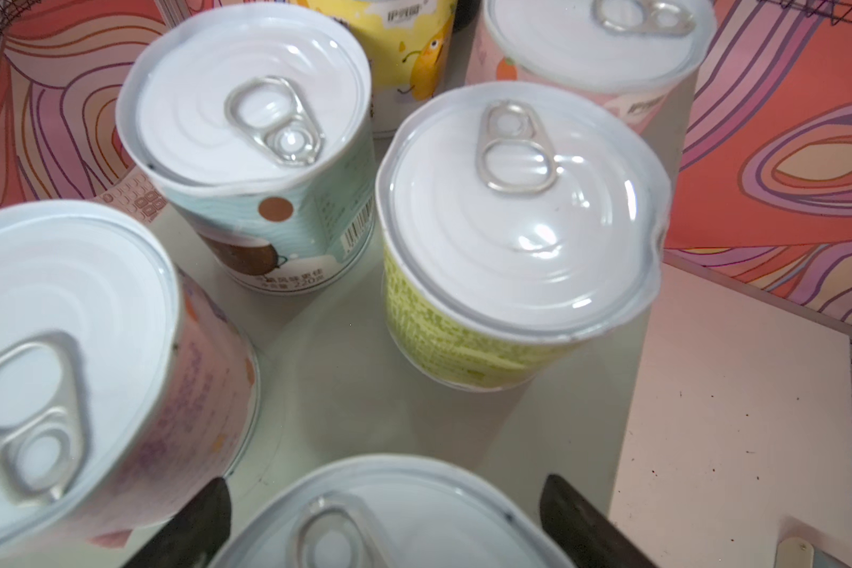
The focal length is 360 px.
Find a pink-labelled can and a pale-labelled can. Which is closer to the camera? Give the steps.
Pink-labelled can: pixel (608, 36), depth ≈ 11.9 cm
Pale-labelled can: pixel (523, 191), depth ≈ 9.5 cm
Comparison: 9.5 < 11.9
Closer: pale-labelled can
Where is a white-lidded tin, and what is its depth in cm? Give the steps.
Pixel: (242, 104)
Opposite edges: (183, 213), (364, 55)
Size in the image = √((364 − 183)² + (213 − 55)²) = 240 px
True size ≈ 7.1 cm
Distance from the camera = focal length × true size / size in the image = 360 × 7.1 / 240 = 10.7 cm
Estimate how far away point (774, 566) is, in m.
0.401
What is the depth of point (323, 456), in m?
0.127
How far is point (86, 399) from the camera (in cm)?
7.5
